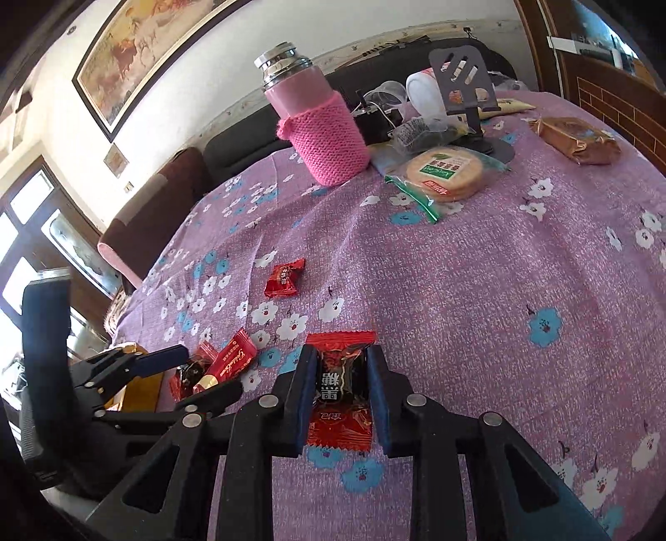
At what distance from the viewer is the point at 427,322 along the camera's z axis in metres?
0.144

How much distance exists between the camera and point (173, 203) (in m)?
1.281

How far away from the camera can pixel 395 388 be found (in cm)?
8.5

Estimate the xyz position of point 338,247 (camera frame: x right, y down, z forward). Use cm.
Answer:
(-0.1, -3.2, 21.3)

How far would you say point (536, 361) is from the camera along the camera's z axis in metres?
0.100

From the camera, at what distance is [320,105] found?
0.220 meters

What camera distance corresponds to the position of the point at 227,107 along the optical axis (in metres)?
1.262

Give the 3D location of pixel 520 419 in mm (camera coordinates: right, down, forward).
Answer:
(87, 64, 89)

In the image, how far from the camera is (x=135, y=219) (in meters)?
1.033

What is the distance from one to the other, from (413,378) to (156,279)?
1.507ft

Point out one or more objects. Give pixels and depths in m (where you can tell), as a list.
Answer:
- pink knitted sleeve (325, 124): 0.233 m
- purple flowered tablecloth (458, 291): 0.145 m
- brown wrapped snack (576, 139)
- dark phone stand (465, 79)
- round cracker packet (445, 170): 0.200 m

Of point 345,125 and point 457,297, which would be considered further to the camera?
point 345,125

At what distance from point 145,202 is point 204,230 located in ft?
3.740

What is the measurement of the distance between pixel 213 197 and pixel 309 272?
1.631 ft

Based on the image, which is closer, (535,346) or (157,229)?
(535,346)

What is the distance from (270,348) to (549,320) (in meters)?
0.188

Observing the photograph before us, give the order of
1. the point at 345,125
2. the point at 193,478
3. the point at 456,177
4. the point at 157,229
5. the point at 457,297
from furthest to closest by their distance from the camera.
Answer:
1. the point at 157,229
2. the point at 345,125
3. the point at 456,177
4. the point at 457,297
5. the point at 193,478

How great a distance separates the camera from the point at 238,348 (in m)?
0.187
